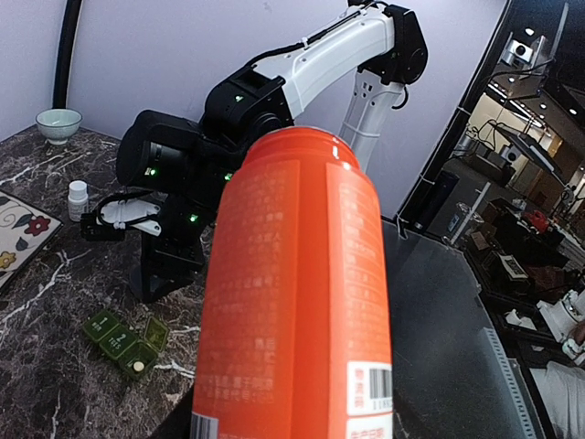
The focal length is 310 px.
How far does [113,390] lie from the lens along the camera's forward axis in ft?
0.86

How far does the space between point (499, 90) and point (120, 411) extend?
3.076 feet

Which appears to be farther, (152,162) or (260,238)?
(152,162)

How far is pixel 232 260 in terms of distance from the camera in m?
0.07

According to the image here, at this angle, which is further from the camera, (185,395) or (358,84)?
(358,84)

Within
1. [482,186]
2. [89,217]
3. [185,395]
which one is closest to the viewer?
[185,395]

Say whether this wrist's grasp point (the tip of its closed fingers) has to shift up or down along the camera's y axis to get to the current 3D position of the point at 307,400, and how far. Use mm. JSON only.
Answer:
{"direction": "up", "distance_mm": 21}

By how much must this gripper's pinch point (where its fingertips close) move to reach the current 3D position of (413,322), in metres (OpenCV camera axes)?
(0.233, 0.131, 0.428)

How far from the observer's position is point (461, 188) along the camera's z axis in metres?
0.78

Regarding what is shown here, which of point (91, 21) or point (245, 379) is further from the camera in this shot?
point (91, 21)

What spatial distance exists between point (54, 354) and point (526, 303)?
1046 millimetres

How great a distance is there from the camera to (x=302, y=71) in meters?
0.29

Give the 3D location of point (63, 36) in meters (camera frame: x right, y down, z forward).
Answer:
(-0.581, -0.484, 0.580)

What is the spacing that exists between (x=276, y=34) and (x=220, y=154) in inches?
18.97

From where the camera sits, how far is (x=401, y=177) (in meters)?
0.77

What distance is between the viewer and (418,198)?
2.582 ft

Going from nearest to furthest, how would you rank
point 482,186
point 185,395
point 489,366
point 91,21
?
point 185,395, point 489,366, point 91,21, point 482,186

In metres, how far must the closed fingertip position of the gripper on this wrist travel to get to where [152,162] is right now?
0.21

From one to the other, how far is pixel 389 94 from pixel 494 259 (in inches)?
116.66

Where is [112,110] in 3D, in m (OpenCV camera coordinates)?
(-0.464, -0.298, 0.724)

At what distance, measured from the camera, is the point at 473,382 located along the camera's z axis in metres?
0.43

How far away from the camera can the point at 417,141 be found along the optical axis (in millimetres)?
716

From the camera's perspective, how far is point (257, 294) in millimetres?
65

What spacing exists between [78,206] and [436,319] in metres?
0.67

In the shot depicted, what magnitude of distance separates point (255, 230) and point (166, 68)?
2.452ft

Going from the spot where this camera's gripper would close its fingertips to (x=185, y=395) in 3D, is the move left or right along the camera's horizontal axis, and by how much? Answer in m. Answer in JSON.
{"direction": "left", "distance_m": 0.033}

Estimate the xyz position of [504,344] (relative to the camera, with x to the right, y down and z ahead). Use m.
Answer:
(0.496, 0.279, 0.552)
